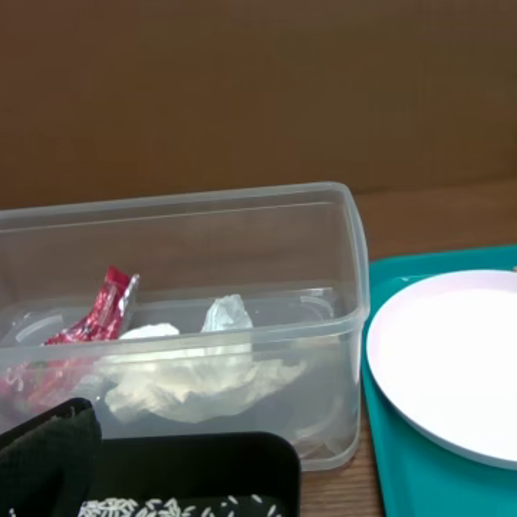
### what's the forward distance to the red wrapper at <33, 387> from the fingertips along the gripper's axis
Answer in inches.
4.4 inches

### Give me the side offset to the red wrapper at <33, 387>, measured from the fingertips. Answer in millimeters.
left 148 millimeters

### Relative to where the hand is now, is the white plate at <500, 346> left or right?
right

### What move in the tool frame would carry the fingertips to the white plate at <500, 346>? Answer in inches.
right 5.1 inches / down 5.3 inches / forward 8.2 inches

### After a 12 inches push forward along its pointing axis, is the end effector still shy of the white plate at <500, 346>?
no

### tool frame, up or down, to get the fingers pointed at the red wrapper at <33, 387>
down

